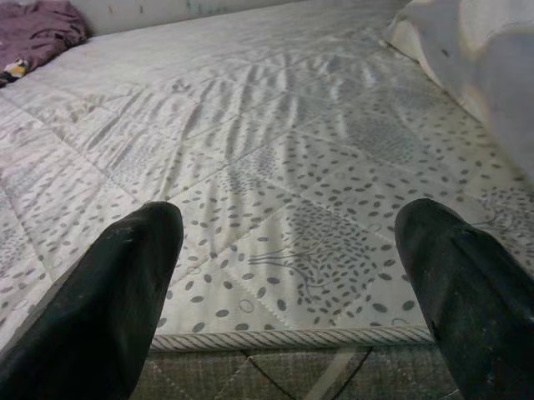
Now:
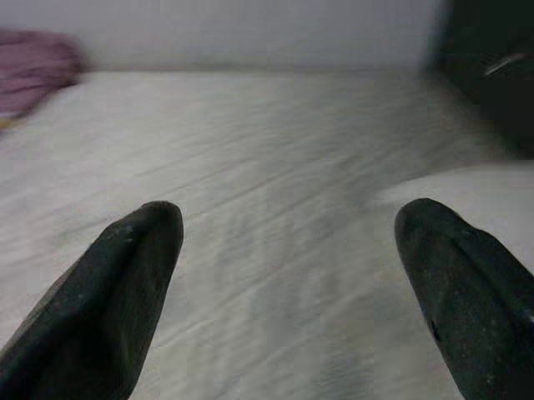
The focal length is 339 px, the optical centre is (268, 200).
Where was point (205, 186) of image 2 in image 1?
[212, 66]
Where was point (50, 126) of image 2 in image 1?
[61, 66]
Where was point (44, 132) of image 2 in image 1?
[56, 70]
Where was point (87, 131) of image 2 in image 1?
[96, 62]
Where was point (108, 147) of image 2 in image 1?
[117, 67]
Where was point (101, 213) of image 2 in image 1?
[116, 95]
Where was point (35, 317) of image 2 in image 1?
on the gripper
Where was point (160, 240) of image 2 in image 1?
on the gripper
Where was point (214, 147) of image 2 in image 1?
[217, 49]
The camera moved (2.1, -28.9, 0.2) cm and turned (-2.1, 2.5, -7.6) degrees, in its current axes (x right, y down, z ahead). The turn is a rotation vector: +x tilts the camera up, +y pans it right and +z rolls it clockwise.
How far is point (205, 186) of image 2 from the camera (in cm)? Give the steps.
In image 1: (212, 66)
Lens distortion: small
Without the rotation = (212, 66) rotated by (2.1, -2.5, 7.6) degrees = (215, 43)
Disparity in y = 43 - 186 = -143 px
Pixels from centre = 43 - 200 = -157 px
Depth = (focal length * move down - pixels from centre * move ahead) / disparity = (339 * (-28.9) - (-157) * 0.2) / (-143) = (-9797.1 - (-31.4)) / (-143) = -9765.7 / (-143) = 68.3 cm
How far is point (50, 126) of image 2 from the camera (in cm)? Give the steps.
In image 1: (61, 66)
Lens distortion: small
Without the rotation = (61, 66) rotated by (2.1, -2.5, 7.6) degrees = (58, 19)
Disparity in y = 19 - 126 = -107 px
Pixels from centre = 19 - 200 = -181 px
Depth = (focal length * move down - pixels from centre * move ahead) / disparity = (339 * (-28.9) - (-181) * 0.2) / (-107) = (-9797.1 - (-36.2)) / (-107) = -9760.9 / (-107) = 91.2 cm
